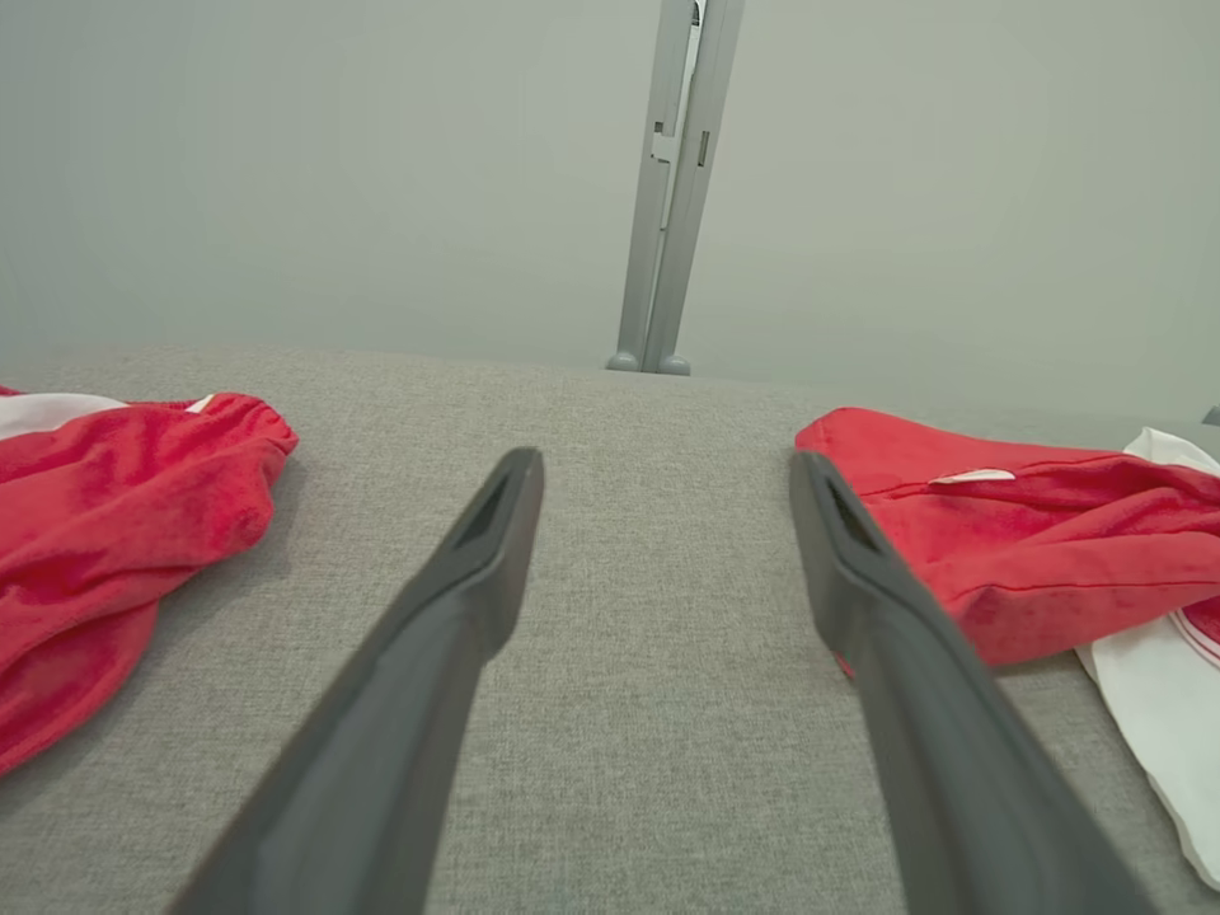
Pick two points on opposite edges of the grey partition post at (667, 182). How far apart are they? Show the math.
Physical size ≈ 7.3 cm
Endpoints: (639, 179), (705, 188)
Size in pixels = √((705 − 639)² + (188 − 179)²) = 67 px
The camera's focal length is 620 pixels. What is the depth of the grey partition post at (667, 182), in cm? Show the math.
Depth = focal length × physical size / size in pixels = 620 × 7.3 / 67 = 67.6 cm
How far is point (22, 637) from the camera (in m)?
0.153
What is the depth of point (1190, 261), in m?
0.816
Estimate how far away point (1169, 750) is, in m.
0.219
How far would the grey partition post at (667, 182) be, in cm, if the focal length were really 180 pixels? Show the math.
Depth = focal length × physical size / size in pixels = 180 × 7.3 / 67 = 19.6 cm
